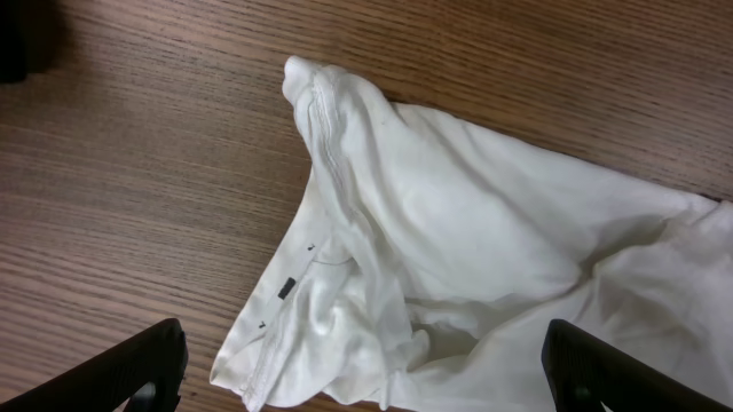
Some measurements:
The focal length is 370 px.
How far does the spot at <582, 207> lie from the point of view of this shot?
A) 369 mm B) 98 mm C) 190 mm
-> C)
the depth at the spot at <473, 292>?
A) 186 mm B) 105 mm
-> A)
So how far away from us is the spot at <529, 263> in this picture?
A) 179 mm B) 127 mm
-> A)
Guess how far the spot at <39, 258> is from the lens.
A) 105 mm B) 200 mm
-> B)
